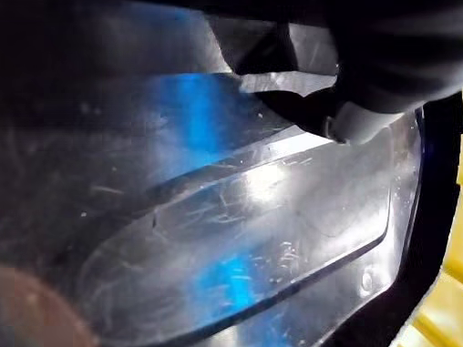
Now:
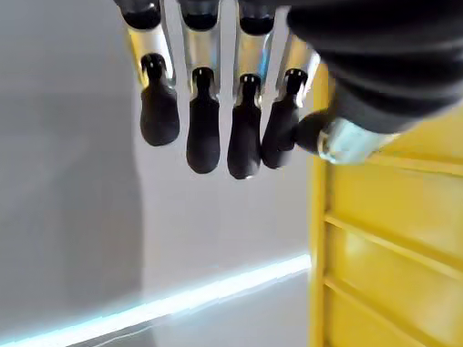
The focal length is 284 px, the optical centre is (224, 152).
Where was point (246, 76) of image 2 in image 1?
moved
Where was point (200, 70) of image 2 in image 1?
moved
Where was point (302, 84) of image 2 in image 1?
moved
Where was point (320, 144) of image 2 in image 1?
on the gripper
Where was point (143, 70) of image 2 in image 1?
moved
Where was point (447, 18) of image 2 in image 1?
on the gripper
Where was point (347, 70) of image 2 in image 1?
on the gripper
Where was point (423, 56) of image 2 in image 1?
on the gripper
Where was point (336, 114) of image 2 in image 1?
on the gripper
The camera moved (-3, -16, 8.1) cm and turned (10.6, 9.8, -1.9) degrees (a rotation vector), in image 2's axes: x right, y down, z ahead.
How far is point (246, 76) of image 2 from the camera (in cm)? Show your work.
Same point in image 1: it moved, so can't triangulate
Depth ~ 13.3 cm
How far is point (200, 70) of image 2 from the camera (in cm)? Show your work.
Same point in image 1: it moved, so can't triangulate
Depth ~ 13.3 cm
